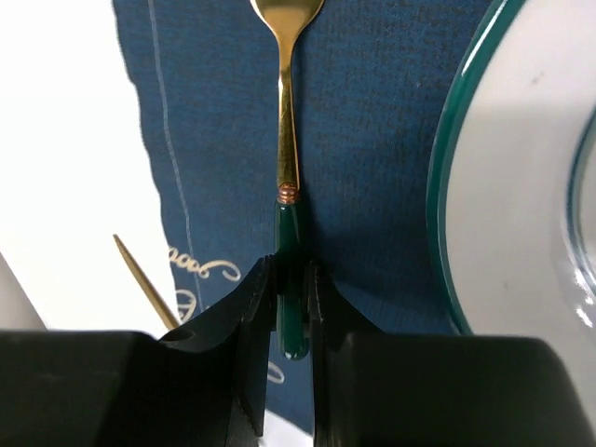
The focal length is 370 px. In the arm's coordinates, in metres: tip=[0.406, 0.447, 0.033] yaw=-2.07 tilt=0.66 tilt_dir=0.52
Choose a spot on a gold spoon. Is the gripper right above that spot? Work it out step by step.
Gold spoon: at (286, 130)
Spot straight below the gripper: (291, 267)
Error right in the image ≈ -0.001 m
Error up in the image ≈ 0.056 m
Image right, in the arm's axes = (cos(yaw), sin(yaw)) = (cos(-2.07), sin(-2.07)) = (-0.479, -0.878)
Image up, in the arm's axes = (-sin(yaw), cos(yaw)) = (0.878, -0.479)
Move = error right × image right + error up × image up = -0.001 × (-0.479, -0.878) + 0.056 × (0.878, -0.479) = (0.050, -0.026) m
Goal = tip + move = (0.406, 0.447) + (0.050, -0.026) = (0.456, 0.421) m
Distance to move = √(0.050² + (-0.026)²) = 0.056 m
Lined up (within 0.02 m)? 0.056 ≥ 0.02, so no
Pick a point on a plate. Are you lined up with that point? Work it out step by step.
Plate: at (521, 206)
Spot straight below the gripper: (291, 267)
Error right in the image ≈ 0.071 m
Error up in the image ≈ 0.049 m
Image right, in the arm's axes = (cos(yaw), sin(yaw)) = (cos(-2.07), sin(-2.07)) = (-0.479, -0.878)
Image up, in the arm's axes = (-sin(yaw), cos(yaw)) = (0.878, -0.479)
Move = error right × image right + error up × image up = 0.071 × (-0.479, -0.878) + 0.049 × (0.878, -0.479) = (0.009, -0.086) m
Goal = tip + move = (0.406, 0.447) + (0.009, -0.086) = (0.415, 0.361) m
Distance to move = √(0.009² + (-0.086)²) = 0.086 m
Lined up (within 0.02 m)? 0.086 ≥ 0.02, so no
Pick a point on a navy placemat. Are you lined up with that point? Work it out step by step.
Navy placemat: at (372, 140)
Spot straight below the gripper: (291, 267)
Error right in the image ≈ 0.028 m
Error up in the image ≈ 0.057 m
Image right, in the arm's axes = (cos(yaw), sin(yaw)) = (cos(-2.07), sin(-2.07)) = (-0.479, -0.878)
Image up, in the arm's axes = (-sin(yaw), cos(yaw)) = (0.878, -0.479)
Move = error right × image right + error up × image up = 0.028 × (-0.479, -0.878) + 0.057 × (0.878, -0.479) = (0.037, -0.052) m
Goal = tip + move = (0.406, 0.447) + (0.037, -0.052) = (0.443, 0.395) m
Distance to move = √(0.037² + (-0.052)²) = 0.064 m
Lined up (within 0.02 m)? 0.064 ≥ 0.02, so no
